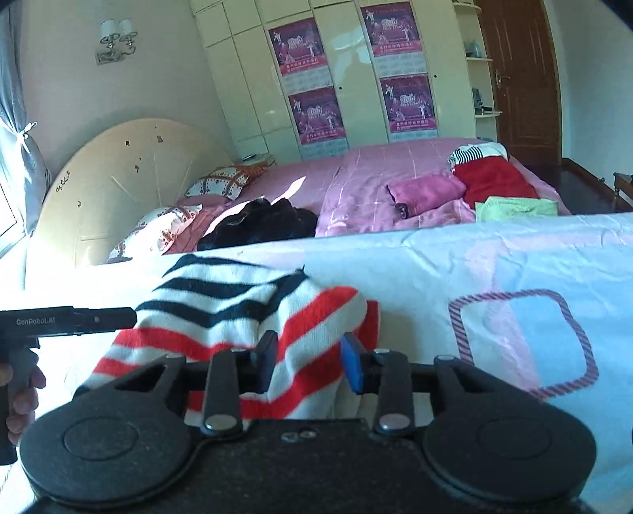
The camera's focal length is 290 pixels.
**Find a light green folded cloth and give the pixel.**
514,208

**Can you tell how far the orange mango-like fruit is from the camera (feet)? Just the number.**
No orange mango-like fruit visible

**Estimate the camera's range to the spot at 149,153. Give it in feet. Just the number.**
4.8

